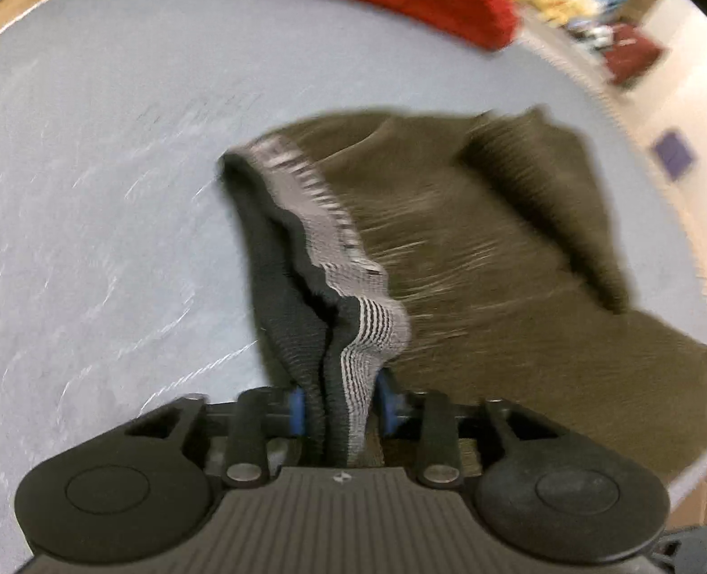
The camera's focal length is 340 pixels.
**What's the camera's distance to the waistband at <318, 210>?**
6.9 inches or so.

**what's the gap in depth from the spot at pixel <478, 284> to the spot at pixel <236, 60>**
Estimated 3.2 inches.

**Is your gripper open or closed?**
My gripper is closed on a fold of fabric.

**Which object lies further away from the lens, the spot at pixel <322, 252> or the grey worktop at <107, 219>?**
The grey worktop at <107, 219> is more distant.

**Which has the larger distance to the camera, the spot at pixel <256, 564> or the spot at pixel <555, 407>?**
The spot at pixel <555, 407> is the farther one.

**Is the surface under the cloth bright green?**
No, it's grey.

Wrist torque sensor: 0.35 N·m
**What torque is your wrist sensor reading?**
My wrist torque sensor reads 0.35 N·m.

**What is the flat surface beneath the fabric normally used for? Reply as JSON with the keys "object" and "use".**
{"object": "table", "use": "putting things on and working at"}

